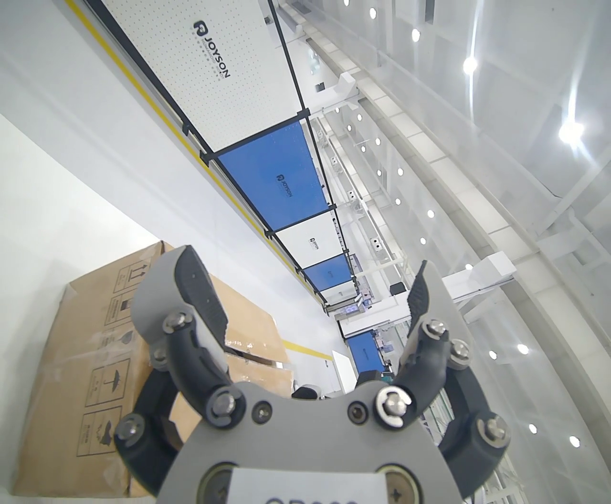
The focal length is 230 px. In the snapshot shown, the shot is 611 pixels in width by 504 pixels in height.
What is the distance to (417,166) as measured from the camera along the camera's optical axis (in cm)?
730.8

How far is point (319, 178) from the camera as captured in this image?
288.1 cm

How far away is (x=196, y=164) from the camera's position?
80.90 inches

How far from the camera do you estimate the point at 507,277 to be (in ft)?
17.255

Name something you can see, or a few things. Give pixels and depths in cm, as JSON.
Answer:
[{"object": "box", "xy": [95, 357], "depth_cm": 20.5}]

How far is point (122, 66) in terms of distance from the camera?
4.731 ft

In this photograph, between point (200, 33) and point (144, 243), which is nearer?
point (144, 243)

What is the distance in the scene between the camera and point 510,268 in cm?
508.9

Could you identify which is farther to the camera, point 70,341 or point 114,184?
point 114,184

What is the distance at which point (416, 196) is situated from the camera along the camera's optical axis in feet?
25.342

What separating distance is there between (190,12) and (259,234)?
224.3cm

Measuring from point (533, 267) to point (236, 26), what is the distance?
6851mm

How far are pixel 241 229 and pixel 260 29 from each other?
176.4 cm

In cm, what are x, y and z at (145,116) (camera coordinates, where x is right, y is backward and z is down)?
(-117.4, -153.9, -95.8)

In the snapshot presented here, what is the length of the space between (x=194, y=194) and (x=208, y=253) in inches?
20.23

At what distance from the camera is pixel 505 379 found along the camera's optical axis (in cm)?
628.4

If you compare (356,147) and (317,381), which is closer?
(317,381)

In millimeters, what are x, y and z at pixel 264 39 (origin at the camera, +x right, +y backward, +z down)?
(-355, -1629, -1595)
